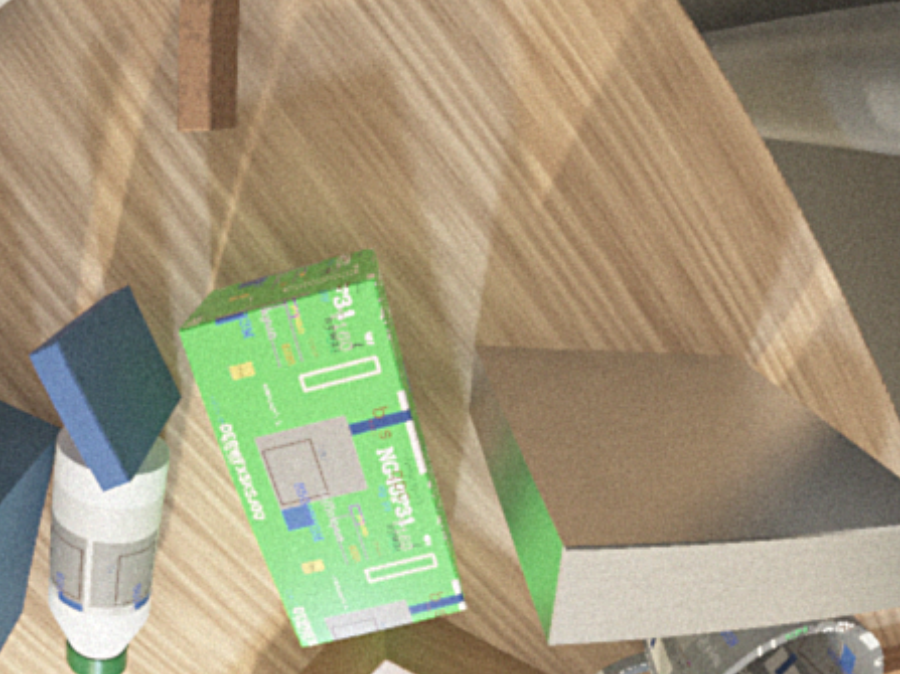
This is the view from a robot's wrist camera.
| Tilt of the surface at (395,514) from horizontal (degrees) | 0 deg |
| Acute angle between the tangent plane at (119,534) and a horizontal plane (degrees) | 30 deg |
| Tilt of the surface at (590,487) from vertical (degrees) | 0 deg |
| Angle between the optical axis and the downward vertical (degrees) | 17 deg |
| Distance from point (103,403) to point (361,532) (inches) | 4 inches |
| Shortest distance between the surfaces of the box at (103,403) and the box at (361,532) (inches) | 1 inch |
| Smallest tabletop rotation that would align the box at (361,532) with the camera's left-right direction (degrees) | 77 deg |
